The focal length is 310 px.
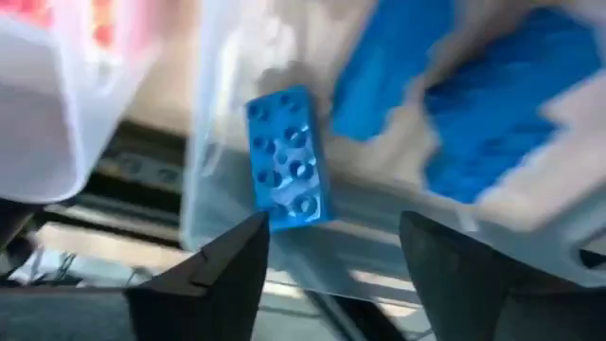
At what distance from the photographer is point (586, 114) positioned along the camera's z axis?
0.539 feet

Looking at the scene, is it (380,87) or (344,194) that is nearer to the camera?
(380,87)

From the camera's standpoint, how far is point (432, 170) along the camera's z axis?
181 millimetres

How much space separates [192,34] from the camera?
0.146 meters

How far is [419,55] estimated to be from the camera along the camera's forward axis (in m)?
0.128

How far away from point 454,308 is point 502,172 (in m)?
0.114

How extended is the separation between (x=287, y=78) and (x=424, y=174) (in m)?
0.100

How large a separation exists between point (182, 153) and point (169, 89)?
45 millimetres

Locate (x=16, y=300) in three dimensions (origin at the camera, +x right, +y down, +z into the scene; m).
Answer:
(-0.034, 0.015, 0.035)

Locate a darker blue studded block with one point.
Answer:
(286, 156)

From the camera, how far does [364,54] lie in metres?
0.134

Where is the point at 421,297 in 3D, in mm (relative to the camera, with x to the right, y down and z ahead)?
(35, 37, 91)

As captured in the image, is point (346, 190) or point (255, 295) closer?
point (255, 295)

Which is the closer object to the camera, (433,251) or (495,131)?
(433,251)

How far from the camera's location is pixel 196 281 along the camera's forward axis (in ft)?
0.197

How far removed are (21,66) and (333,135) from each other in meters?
0.169

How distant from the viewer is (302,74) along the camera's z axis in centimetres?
15.8

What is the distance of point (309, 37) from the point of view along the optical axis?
0.144 metres
